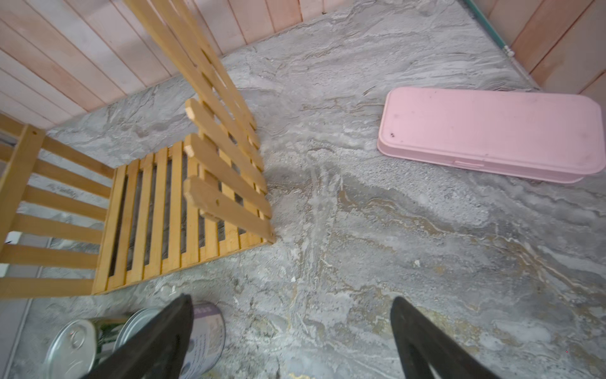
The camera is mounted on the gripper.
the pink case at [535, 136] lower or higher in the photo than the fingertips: Higher
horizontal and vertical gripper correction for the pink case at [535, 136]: Right 10.0 inches, up 1.3 inches
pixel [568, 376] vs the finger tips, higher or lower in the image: Lower
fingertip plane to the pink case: 6.3 inches
